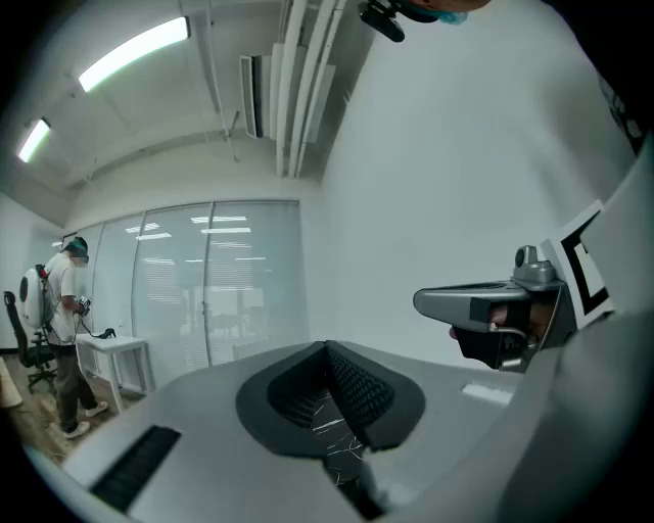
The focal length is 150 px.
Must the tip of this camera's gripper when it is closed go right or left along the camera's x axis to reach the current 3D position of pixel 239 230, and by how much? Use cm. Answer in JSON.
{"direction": "left", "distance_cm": 99.4}

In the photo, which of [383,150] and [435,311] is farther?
[383,150]

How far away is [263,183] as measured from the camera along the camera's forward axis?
5.817ft

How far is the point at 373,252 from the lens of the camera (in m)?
0.84

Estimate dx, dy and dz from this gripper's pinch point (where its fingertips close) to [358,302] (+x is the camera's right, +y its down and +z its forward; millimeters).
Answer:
(206, 223, 896)

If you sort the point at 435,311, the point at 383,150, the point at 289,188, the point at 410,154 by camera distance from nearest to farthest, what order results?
the point at 435,311
the point at 410,154
the point at 383,150
the point at 289,188

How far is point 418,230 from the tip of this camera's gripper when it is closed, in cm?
56.5

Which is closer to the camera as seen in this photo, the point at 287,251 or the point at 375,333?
the point at 375,333

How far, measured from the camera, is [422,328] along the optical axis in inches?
18.97

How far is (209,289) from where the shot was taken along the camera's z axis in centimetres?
139.4

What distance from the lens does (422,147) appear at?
44.8 centimetres

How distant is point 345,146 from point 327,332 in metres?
1.79

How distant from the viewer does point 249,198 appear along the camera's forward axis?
5.531 ft

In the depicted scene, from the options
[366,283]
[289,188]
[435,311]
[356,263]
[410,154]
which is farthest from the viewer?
[289,188]

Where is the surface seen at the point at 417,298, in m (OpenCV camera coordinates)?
(0.100, 0.041, 0.152)

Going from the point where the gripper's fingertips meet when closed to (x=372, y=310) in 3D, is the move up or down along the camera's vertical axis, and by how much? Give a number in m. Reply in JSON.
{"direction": "down", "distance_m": 0.222}

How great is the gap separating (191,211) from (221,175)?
62.2 centimetres

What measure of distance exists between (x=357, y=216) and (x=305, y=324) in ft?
3.89

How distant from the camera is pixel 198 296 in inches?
52.99

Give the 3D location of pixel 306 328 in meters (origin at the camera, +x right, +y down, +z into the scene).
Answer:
(-0.212, 0.700, 1.536)

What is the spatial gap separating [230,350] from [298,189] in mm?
2032

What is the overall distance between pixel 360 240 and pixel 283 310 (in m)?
1.07

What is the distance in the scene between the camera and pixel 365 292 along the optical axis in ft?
3.02

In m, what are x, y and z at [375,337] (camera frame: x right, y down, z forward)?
(0.274, 0.423, 0.788)

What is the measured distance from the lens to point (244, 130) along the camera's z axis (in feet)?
5.58

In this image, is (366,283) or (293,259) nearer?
(366,283)

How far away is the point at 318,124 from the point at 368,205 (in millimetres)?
1189
